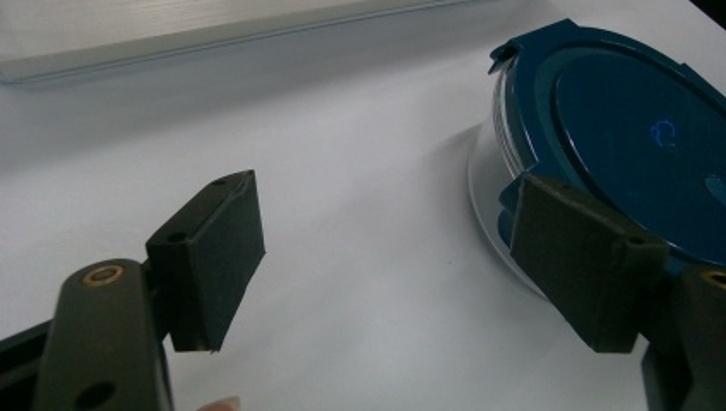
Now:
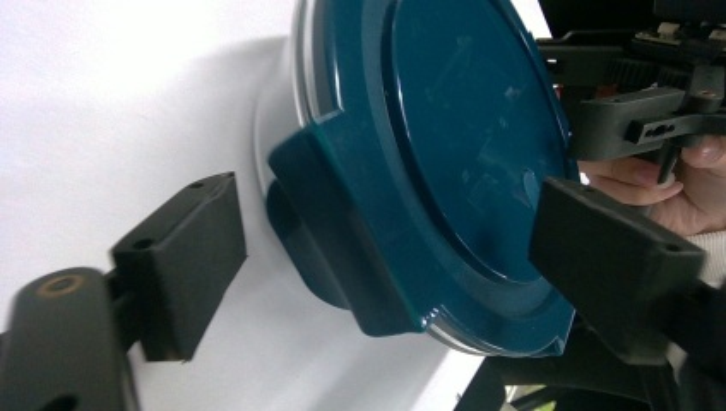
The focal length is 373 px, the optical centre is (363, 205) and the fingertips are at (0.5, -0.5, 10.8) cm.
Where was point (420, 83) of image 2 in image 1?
[588, 130]
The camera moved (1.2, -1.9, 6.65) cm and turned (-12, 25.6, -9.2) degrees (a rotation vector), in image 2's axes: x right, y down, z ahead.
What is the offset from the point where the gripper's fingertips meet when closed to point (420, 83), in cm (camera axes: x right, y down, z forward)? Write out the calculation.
Same point in image 1: (588, 130)
Lens distortion: small
Without the rotation = (588, 130) rotated by (12, -25.6, 9.2) degrees = (419, 83)
Shift in x = 419 - 420 = -1 px, too small to triangulate
Depth: about 9.9 cm
Right of the camera = (x - centre x) * depth / focal length = (420 - 363) * 9.9 / 373 = 1.5 cm
Down from the camera = (y - centre y) * depth / focal length = (83 - 205) * 9.9 / 373 = -3.2 cm
From the fingertips = (right, down, depth) - fingertips = (1.5, -3.2, 9.9) - (0.5, -0.5, 10.8) = (1.0, -2.7, -0.9) cm
Between the fingers? no
